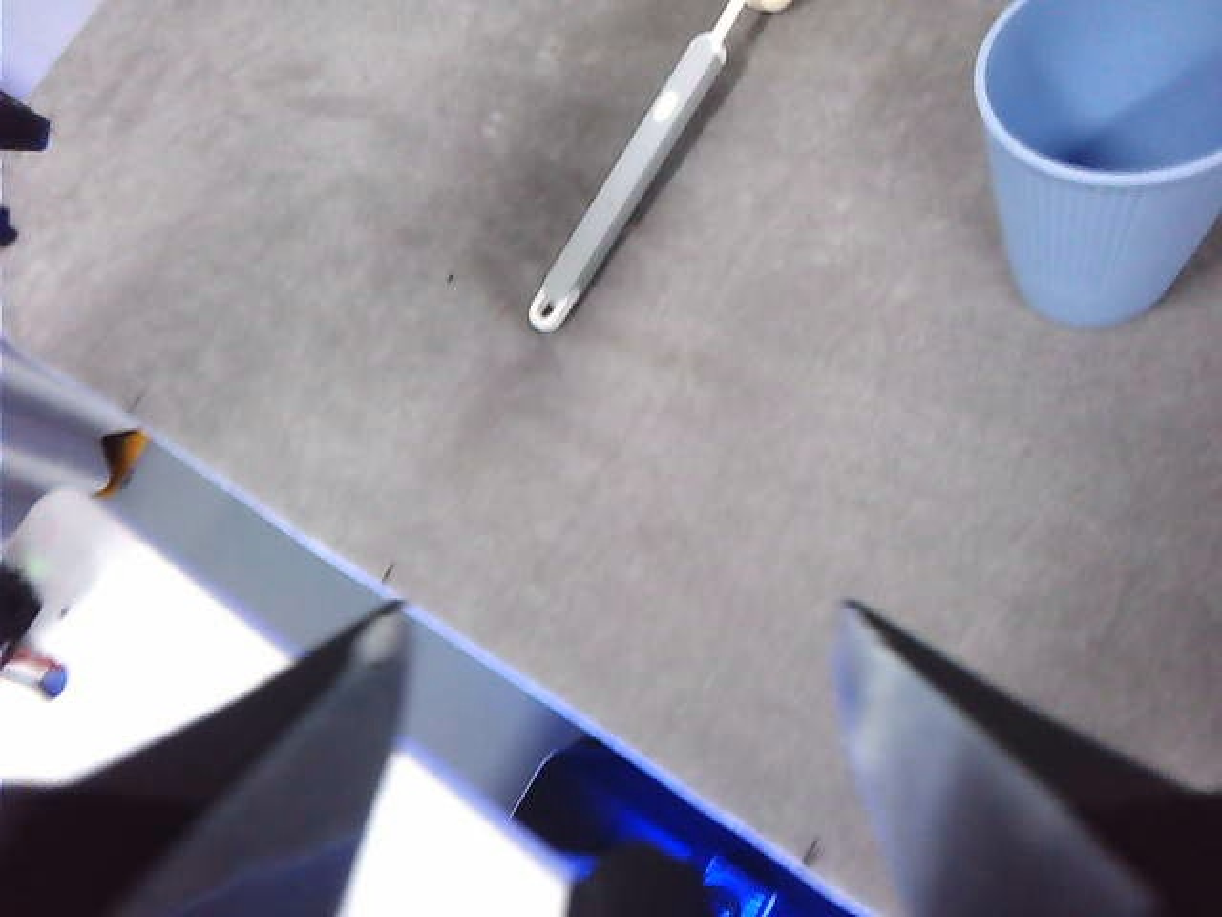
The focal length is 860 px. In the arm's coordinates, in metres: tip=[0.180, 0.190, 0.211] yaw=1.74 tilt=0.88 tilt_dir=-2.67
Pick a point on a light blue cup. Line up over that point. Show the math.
Light blue cup: pixel (1096, 90)
Spot straight below the gripper: (810, 768)
Offset right in the picture ≈ 0.125 m
Offset up in the picture ≈ 0.208 m
Picture right, in the arm's axes = (cos(yaw), sin(yaw)) = (cos(1.74), sin(1.74)) = (-0.168, 0.986)
Picture up, in the arm's axes = (-sin(yaw), cos(yaw)) = (-0.986, -0.168)
Move = offset right × picture right + offset up × picture up = 0.125 × (-0.168, 0.986) + 0.208 × (-0.986, -0.168) = (-0.226, 0.088) m
Target = tip + move = (0.180, 0.190) + (-0.226, 0.088) = (-0.046, 0.278) m
Length of the move = √((-0.226)² + 0.088²) = 0.243 m
Lined up already (within 0.02 m)? 0.243 ≥ 0.02, so no
